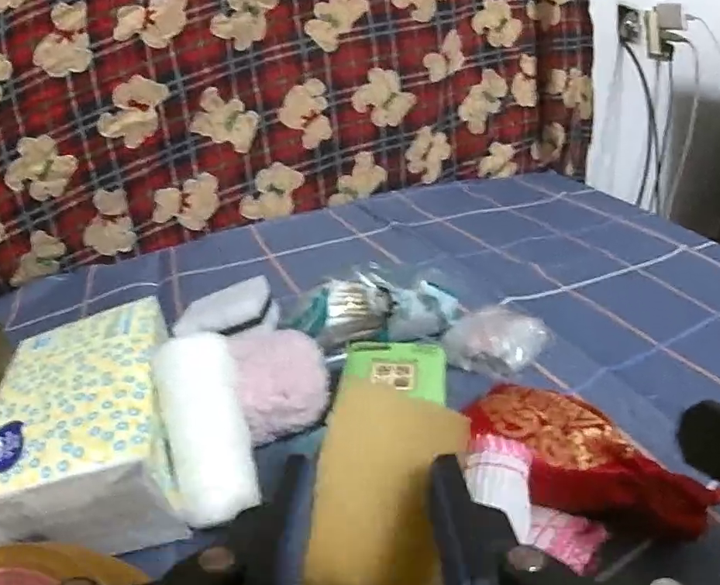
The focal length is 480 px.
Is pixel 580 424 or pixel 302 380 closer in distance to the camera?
pixel 580 424

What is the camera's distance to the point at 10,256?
1.332ft

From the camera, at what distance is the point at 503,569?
6.9 centimetres

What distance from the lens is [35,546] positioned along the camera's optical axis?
0.10m

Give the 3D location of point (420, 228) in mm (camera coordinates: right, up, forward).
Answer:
(60, 64, 466)

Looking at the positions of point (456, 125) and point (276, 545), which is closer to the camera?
point (276, 545)

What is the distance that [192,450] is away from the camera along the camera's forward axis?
167 mm

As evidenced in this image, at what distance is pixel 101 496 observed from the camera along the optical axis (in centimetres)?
14.0

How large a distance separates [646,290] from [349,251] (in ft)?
0.85

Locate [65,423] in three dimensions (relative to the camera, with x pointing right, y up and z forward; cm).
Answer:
(-11.5, -4.7, 15.3)

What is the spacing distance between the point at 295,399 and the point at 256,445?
33mm

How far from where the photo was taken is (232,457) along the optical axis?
0.17 metres

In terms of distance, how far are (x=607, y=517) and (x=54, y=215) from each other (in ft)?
1.72

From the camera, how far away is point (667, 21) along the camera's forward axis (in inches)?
24.65

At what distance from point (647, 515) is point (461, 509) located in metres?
0.11

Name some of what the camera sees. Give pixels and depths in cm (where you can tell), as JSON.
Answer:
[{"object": "white roll", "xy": [202, 425], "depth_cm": 17.2}, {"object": "pink fluffy puff", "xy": [284, 387], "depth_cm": 20.8}, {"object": "green packet", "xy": [396, 367], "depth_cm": 21.9}, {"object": "pink-and-white towel", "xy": [539, 518]}, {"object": "mustard-yellow sponge", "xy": [377, 503], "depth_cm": 10.7}, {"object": "tissue pack", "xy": [74, 433], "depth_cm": 14.8}]

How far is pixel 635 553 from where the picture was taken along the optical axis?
140mm

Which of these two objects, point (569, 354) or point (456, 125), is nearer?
point (569, 354)
